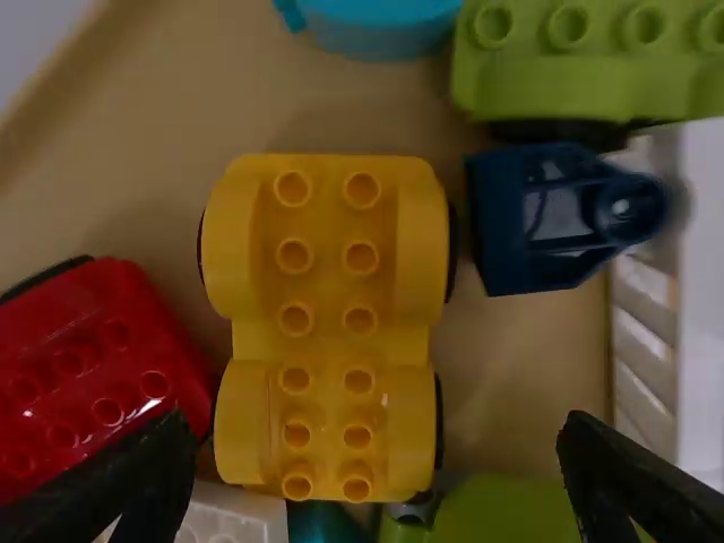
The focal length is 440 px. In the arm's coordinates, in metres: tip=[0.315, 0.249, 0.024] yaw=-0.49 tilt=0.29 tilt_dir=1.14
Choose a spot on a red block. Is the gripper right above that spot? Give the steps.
Red block: at (97, 363)
Going straight down, the gripper lands at: (374, 407)
Gap right in the image ≈ -0.075 m
Gap up in the image ≈ 0.007 m
Image right, in the arm's axes = (cos(yaw), sin(yaw)) = (cos(-0.49), sin(-0.49)) = (0.882, -0.471)
Image up, in the arm's axes = (-sin(yaw), cos(yaw)) = (0.471, 0.882)
Move = gap right * image right + gap up * image up = -0.075 * (0.882, -0.471) + 0.007 * (0.471, 0.882) = (-0.063, 0.041) m
Goal = tip + move = (0.315, 0.249) + (-0.063, 0.041) = (0.252, 0.290) m
Length of the move = sqrt((-0.063)^2 + 0.041^2) = 0.075 m
Lined up (within 0.02 m)? 0.075 >= 0.02, so no
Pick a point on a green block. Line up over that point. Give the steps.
Green block: at (588, 69)
Going straight down, the gripper lands at: (374, 407)
Gap right in the image ≈ 0.048 m
Gap up in the image ≈ 0.079 m
Image right, in the arm's axes = (cos(yaw), sin(yaw)) = (cos(-0.49), sin(-0.49)) = (0.882, -0.471)
Image up, in the arm's axes = (-sin(yaw), cos(yaw)) = (0.471, 0.882)
Move = gap right * image right + gap up * image up = 0.048 * (0.882, -0.471) + 0.079 * (0.471, 0.882) = (0.080, 0.047) m
Goal = tip + move = (0.315, 0.249) + (0.080, 0.047) = (0.395, 0.296) m
Length of the move = sqrt(0.080^2 + 0.047^2) = 0.093 m
Lined up already (within 0.02 m)? 0.093 >= 0.02, so no
